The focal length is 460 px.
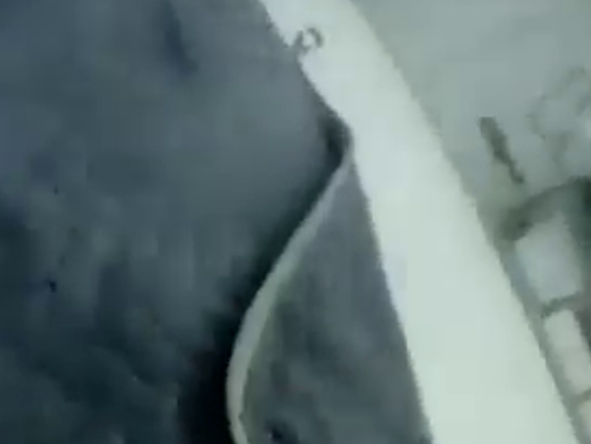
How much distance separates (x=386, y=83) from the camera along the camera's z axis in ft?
2.455

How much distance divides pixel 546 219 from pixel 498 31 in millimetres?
1229

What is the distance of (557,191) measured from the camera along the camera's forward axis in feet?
7.586

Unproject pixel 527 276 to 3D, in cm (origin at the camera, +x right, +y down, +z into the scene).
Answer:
(115.0, 23.7, 208.7)

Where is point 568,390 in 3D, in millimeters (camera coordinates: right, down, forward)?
(1406, 834, 1961)

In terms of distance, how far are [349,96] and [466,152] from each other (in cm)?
230.7

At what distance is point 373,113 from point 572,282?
1.948m

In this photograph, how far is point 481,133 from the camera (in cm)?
253.2

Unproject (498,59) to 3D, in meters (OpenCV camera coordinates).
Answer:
(1.123, -1.036, 2.456)

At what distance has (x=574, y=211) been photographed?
2.265 m

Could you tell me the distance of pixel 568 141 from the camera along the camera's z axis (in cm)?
230.7

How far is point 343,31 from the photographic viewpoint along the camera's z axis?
69.0cm

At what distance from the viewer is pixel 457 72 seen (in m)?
2.564

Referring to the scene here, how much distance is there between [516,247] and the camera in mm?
2116

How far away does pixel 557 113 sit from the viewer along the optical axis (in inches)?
91.76
